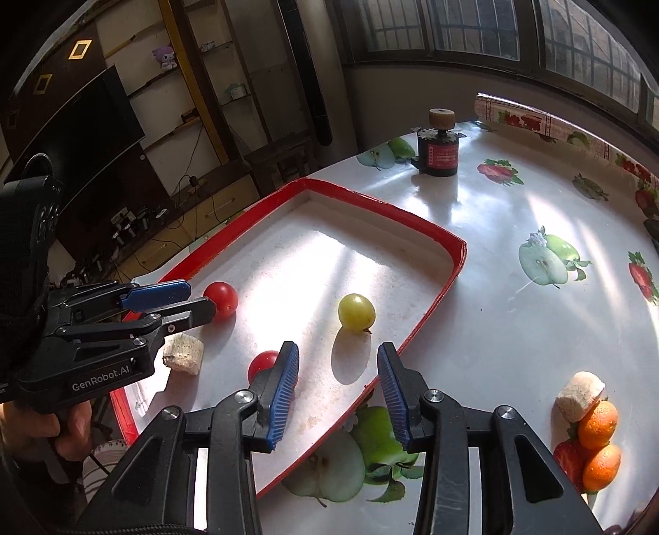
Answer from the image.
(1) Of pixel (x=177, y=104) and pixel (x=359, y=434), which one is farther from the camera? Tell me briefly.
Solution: Of pixel (x=359, y=434) and pixel (x=177, y=104), the one farther from the camera is pixel (x=177, y=104).
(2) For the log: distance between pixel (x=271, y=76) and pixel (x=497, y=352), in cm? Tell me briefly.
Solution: The straight-line distance between pixel (x=271, y=76) and pixel (x=497, y=352) is 205.9 cm.
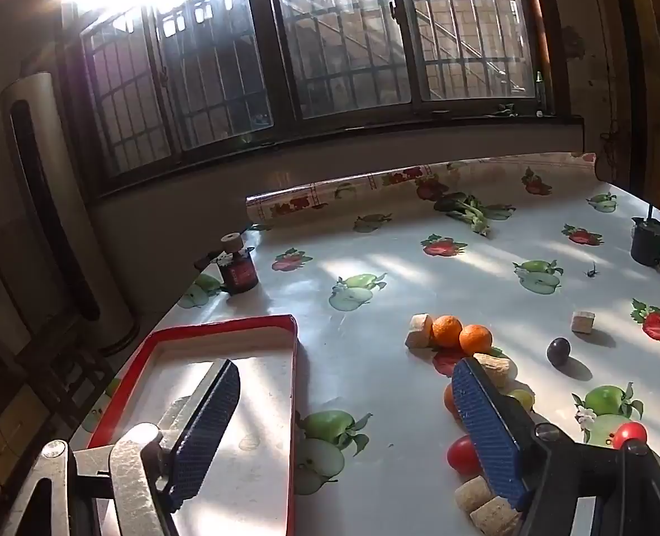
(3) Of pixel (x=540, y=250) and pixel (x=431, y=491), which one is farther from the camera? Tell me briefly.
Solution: Of pixel (x=431, y=491) and pixel (x=540, y=250), the one farther from the camera is pixel (x=540, y=250).
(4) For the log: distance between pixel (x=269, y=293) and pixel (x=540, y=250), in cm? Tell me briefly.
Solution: The straight-line distance between pixel (x=269, y=293) and pixel (x=540, y=250) is 44.0 cm.
